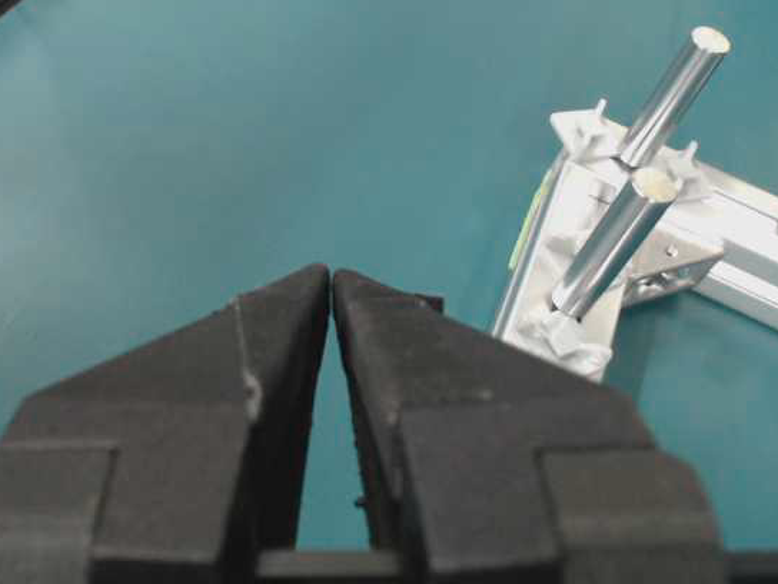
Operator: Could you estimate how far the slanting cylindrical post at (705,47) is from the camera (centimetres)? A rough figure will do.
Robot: About 26 centimetres.
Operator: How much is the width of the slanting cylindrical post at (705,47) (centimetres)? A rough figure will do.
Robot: About 1 centimetre.
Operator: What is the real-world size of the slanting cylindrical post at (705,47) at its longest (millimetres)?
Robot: About 51 millimetres.
